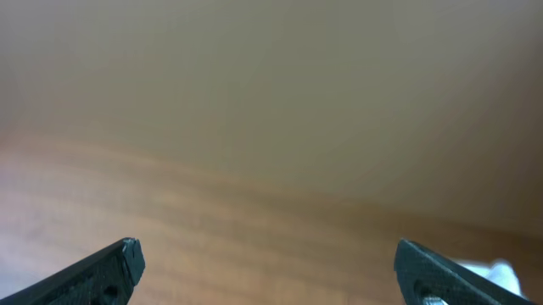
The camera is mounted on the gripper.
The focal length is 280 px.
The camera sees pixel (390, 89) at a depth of 53.9 cm.
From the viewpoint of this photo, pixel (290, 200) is 57.2 cm away.
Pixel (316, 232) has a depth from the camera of 47.8 cm.
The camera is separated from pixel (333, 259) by 41.8 cm.
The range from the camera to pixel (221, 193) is 55.7 cm.
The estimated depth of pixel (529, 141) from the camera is 52.8 cm.
